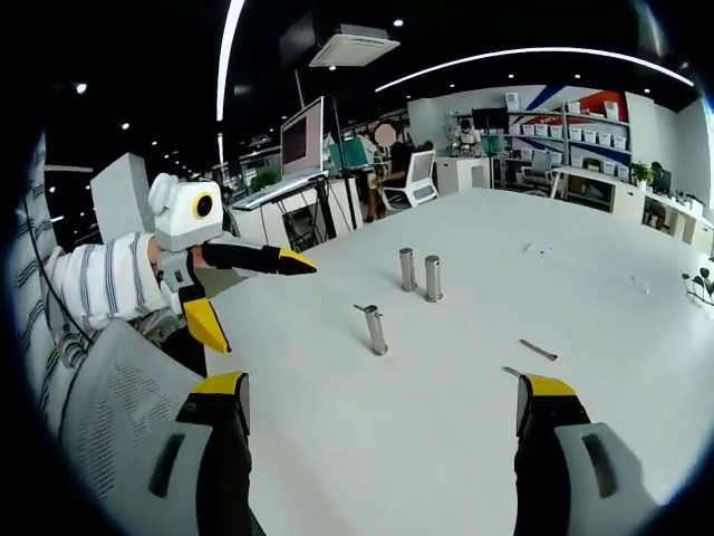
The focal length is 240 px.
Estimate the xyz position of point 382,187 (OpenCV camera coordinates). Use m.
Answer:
(0.101, -0.832, 2.157)

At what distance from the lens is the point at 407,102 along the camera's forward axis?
5010mm

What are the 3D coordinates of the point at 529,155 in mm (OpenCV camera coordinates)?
(3246, -2436, 3621)

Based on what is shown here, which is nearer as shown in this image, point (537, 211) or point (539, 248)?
point (539, 248)

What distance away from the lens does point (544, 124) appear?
3045 millimetres

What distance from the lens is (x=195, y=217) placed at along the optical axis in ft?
0.585

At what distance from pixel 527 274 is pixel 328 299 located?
335mm

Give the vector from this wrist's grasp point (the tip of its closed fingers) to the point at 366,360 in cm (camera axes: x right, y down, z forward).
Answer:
(-1.0, 3.4, 12.8)

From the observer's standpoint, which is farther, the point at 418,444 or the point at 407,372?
the point at 407,372

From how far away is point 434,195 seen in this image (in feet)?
7.401

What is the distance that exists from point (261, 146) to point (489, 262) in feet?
17.328

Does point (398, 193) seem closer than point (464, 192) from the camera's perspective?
No

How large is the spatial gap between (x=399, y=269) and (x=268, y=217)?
167.5 cm

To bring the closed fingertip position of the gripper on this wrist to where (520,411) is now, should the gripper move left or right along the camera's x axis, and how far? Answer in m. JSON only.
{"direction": "right", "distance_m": 0.063}

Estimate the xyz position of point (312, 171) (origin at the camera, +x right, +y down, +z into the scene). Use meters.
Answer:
(-0.177, -0.310, 0.654)

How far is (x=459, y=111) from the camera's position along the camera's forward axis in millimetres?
4308

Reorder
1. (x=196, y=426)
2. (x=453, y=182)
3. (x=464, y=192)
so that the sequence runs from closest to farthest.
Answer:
(x=196, y=426) → (x=464, y=192) → (x=453, y=182)

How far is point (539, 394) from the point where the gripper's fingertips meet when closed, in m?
0.087

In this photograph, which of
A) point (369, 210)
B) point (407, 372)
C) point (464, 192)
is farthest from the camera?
point (369, 210)

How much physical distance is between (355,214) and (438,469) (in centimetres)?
210.9

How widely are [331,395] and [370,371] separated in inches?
1.95

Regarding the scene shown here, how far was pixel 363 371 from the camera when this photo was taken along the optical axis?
0.786 ft

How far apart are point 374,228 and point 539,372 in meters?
0.555

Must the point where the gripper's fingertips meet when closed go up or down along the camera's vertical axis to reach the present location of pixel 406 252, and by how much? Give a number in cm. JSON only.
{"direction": "up", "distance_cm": 9.2}

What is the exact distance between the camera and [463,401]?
183 mm

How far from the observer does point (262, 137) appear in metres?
4.062

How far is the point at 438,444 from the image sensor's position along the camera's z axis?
151 mm
